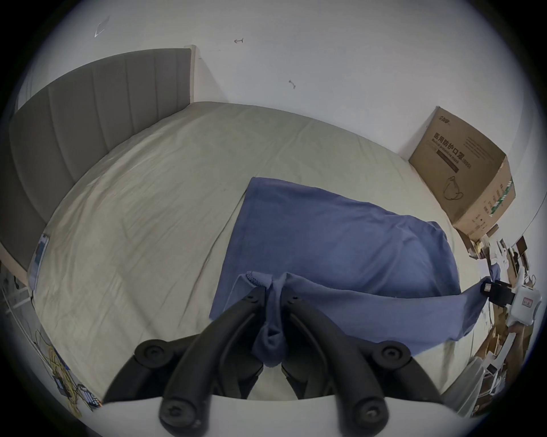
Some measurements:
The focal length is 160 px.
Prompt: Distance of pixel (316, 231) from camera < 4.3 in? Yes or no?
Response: No.

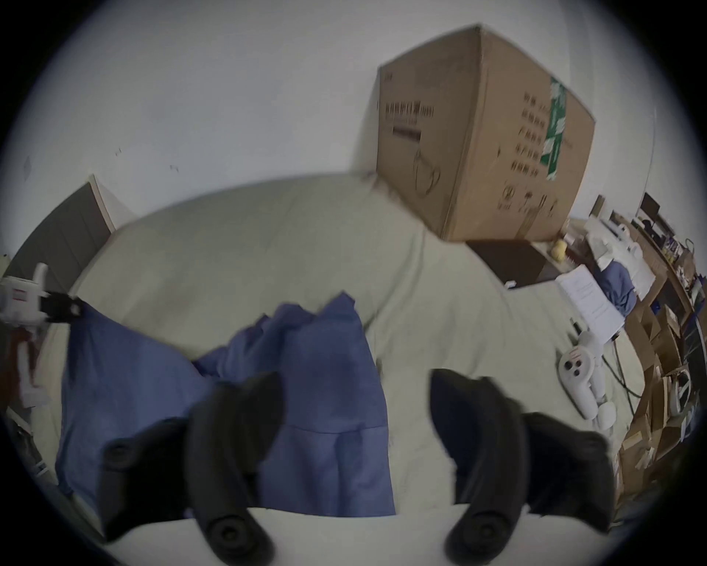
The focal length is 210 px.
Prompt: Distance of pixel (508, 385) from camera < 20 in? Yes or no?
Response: Yes.

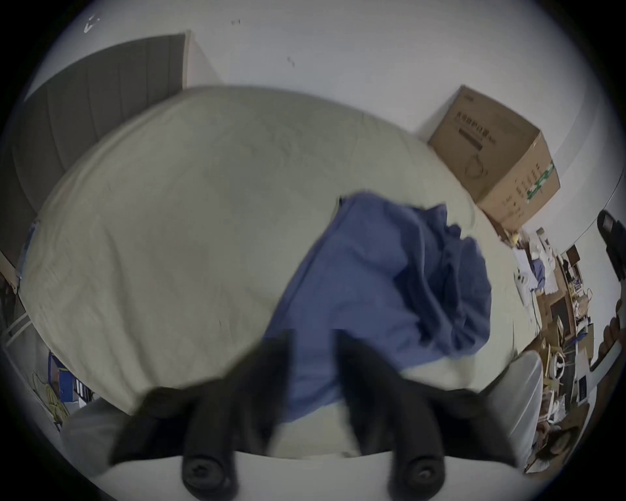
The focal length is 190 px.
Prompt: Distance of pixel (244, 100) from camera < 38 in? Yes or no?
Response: Yes.

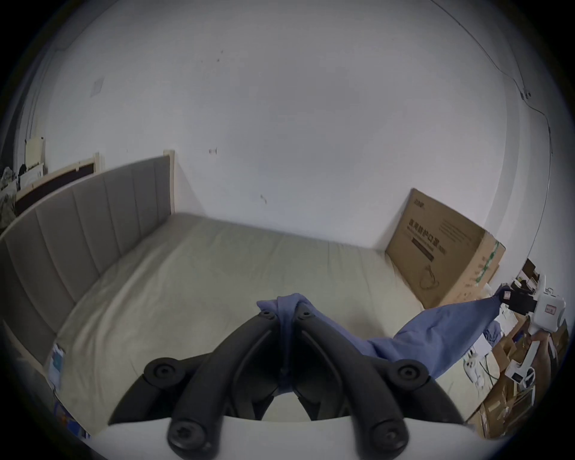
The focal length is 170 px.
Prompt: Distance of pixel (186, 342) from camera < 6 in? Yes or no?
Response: No.

